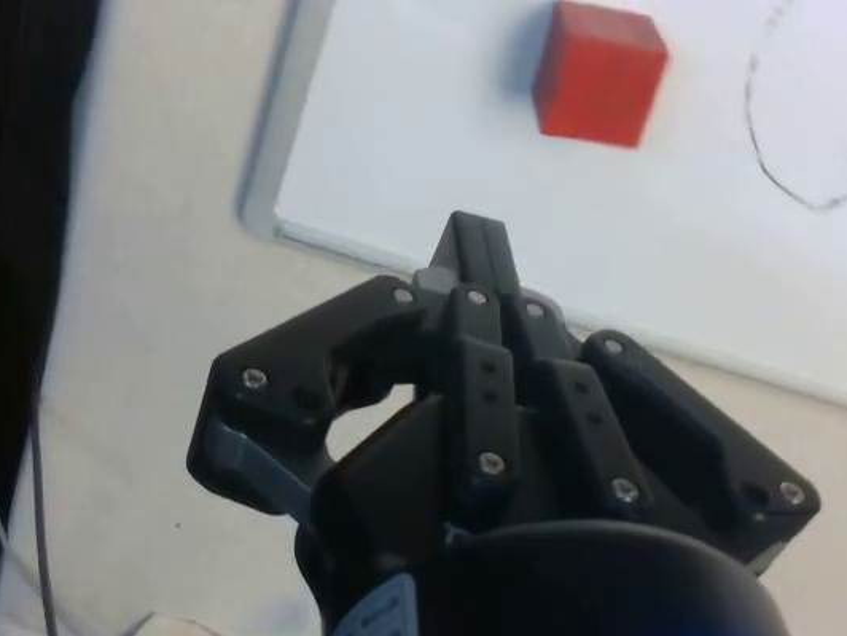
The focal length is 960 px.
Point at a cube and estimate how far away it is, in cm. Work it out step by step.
Position in the image: (605, 54)
Opposite edges: (541, 64), (658, 86)
Size in the image = sqrt((658 - 541)**2 + (86 - 64)**2) = 119 px
Actual size ~ 6.0 cm
Distance from the camera = focal length * actual size / size in the image = 960 * 6.0 / 119 = 48.4 cm
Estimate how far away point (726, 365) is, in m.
0.615
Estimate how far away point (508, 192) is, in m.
0.548
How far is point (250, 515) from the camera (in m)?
0.729
